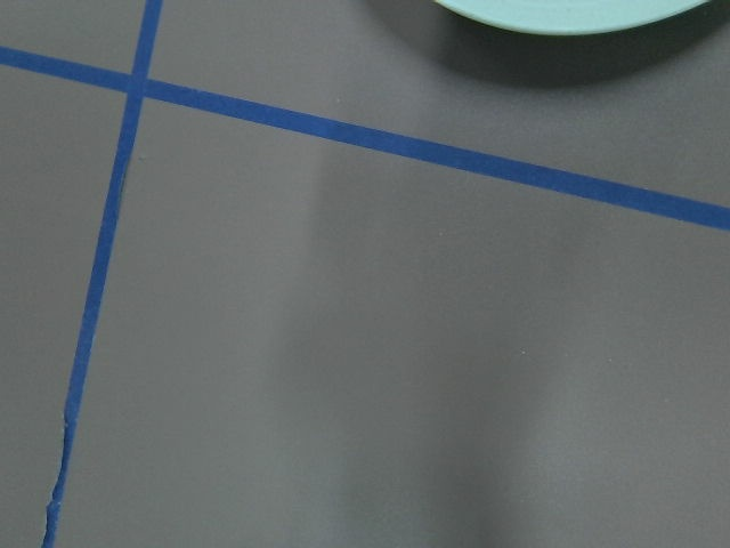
Tell me the distance from the viewpoint to the point at x=608, y=524. Use cm.
approx. 26.5 cm
I'd like the distance from the camera to the point at x=177, y=360. Use cm.
approx. 30.4 cm
From the camera's point of view, is the point at x=220, y=466 more than 10 cm away? (yes/no)
yes
How much is the distance from the point at x=559, y=441 to the point at x=220, y=466? Use cm.
approx. 18.7 cm
Check: the point at x=656, y=190 nearer than 35 cm to camera? (yes/no)
yes
Can you tell how far the point at x=659, y=434 is from the camera? Use cm.
approx. 25.7 cm
The point at x=608, y=524 and the point at x=587, y=296: distance? Use cm.
approx. 11.6 cm
What depth does the camera see the point at x=559, y=441 at? Use cm.
approx. 26.6 cm
